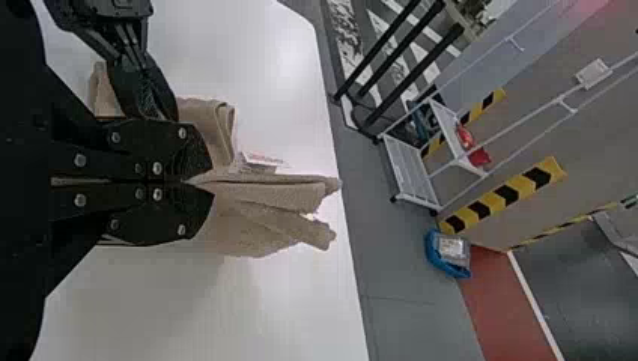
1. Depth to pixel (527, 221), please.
Around 7.2 feet
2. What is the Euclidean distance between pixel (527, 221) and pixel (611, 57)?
Around 3.5 feet
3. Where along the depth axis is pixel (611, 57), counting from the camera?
Around 5.4 feet
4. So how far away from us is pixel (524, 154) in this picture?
Around 6.1 feet
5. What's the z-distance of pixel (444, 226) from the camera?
Around 7.2 feet
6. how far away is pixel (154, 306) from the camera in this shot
Around 1.0 feet
